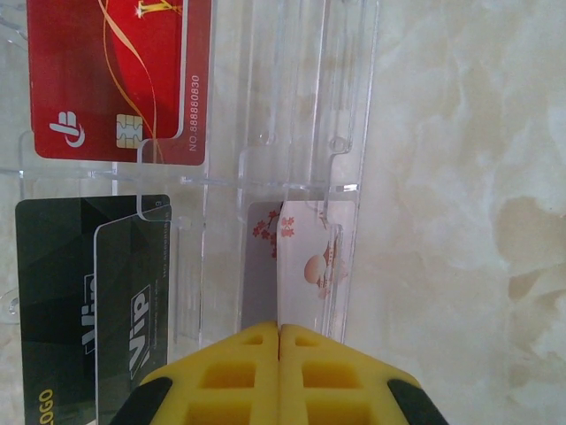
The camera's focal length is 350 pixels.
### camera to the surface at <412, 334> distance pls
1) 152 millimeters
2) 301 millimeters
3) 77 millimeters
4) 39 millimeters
1) 152 millimeters

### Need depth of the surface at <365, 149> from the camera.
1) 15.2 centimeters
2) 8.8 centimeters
1) 15.2 centimeters

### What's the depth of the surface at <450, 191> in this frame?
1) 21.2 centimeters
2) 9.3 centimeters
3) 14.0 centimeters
3) 14.0 centimeters

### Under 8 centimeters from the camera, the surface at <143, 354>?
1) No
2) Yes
1) No

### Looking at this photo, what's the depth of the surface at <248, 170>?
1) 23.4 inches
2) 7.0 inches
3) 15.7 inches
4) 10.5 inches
2) 7.0 inches

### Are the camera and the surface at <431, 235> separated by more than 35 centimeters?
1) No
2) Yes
1) No

